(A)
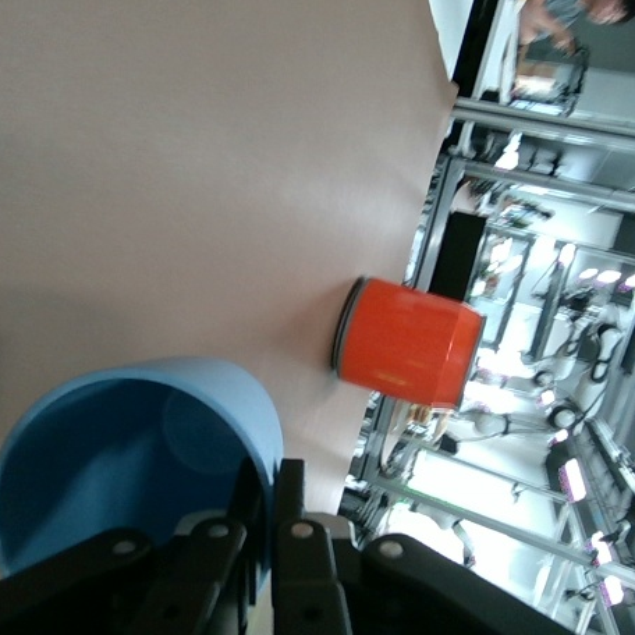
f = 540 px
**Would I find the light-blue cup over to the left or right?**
left

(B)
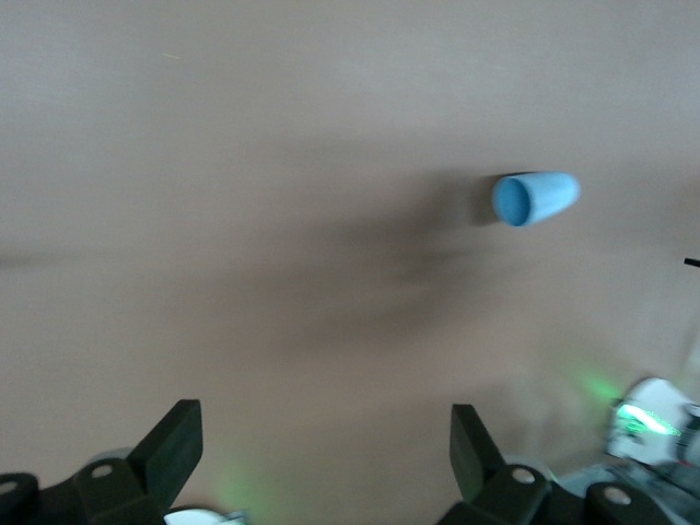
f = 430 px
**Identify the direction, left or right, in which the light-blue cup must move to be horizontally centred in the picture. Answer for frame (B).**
left

